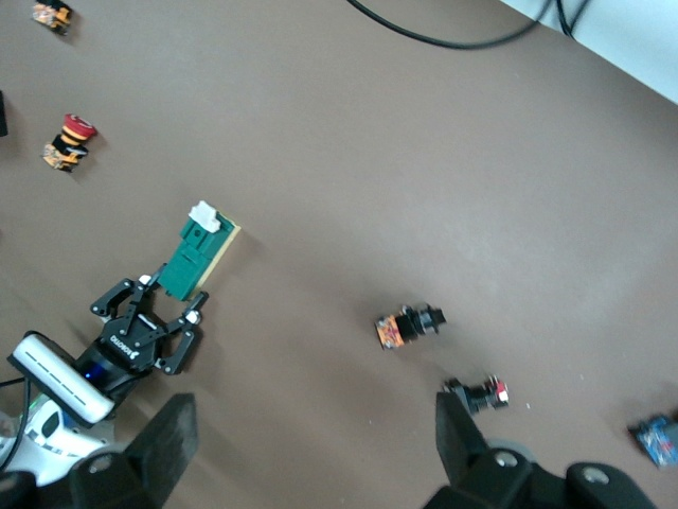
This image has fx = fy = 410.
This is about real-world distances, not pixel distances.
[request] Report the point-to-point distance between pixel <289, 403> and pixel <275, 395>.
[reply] about 21 mm
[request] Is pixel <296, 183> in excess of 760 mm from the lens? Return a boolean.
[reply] false
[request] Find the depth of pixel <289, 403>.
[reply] about 516 mm
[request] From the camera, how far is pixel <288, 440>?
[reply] about 516 mm
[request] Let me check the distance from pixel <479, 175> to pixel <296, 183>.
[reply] about 222 mm
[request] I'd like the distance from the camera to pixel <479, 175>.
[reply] about 474 mm
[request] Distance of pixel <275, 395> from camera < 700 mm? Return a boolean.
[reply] true
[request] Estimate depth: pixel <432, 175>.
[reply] about 485 mm
